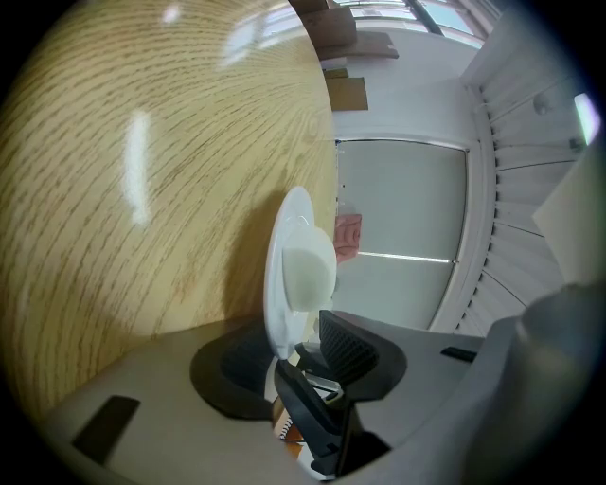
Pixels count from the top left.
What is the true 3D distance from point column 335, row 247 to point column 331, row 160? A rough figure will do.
approx 1.7 m
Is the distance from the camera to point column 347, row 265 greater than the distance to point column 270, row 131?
yep
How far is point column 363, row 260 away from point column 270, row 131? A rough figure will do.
They're about 2.3 m apart.
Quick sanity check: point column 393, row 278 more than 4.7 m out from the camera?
nope
